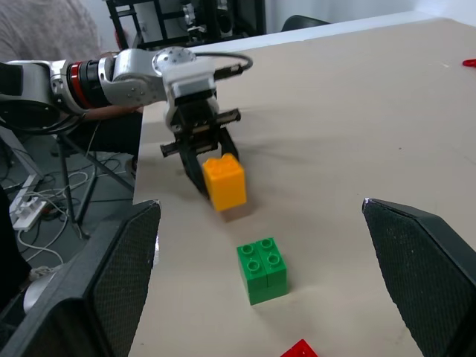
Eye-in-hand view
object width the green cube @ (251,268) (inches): 0.7
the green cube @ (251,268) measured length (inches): 1.3
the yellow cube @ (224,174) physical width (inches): 1.4
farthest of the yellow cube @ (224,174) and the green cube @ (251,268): yellow cube
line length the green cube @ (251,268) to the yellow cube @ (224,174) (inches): 3.3
